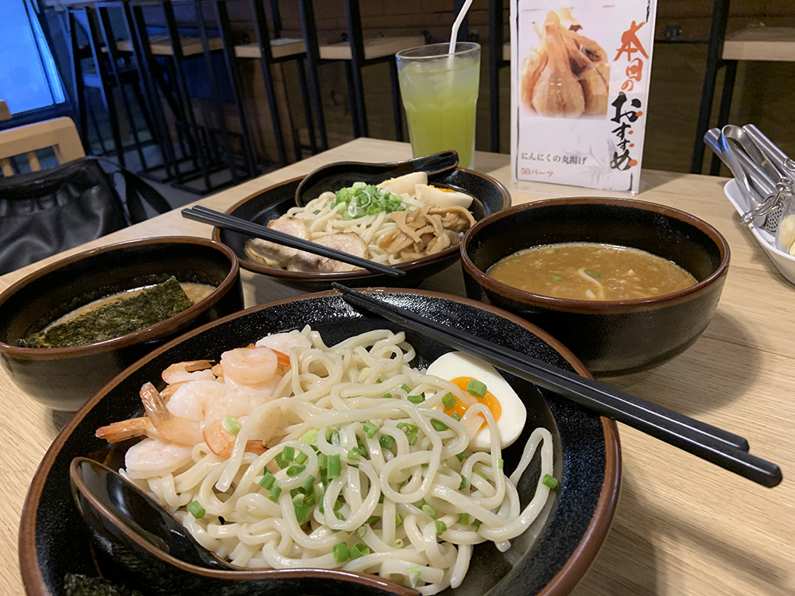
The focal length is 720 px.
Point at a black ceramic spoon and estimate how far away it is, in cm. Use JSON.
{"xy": [369, 174], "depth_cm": 63.2}
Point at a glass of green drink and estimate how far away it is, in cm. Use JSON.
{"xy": [441, 98], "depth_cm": 65.3}
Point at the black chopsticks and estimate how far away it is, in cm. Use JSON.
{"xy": [590, 394], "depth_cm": 30.8}
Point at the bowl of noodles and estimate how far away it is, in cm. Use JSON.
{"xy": [367, 226], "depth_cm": 54.4}
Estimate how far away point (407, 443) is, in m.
0.337
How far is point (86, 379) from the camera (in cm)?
37.2
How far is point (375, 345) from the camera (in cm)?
38.7
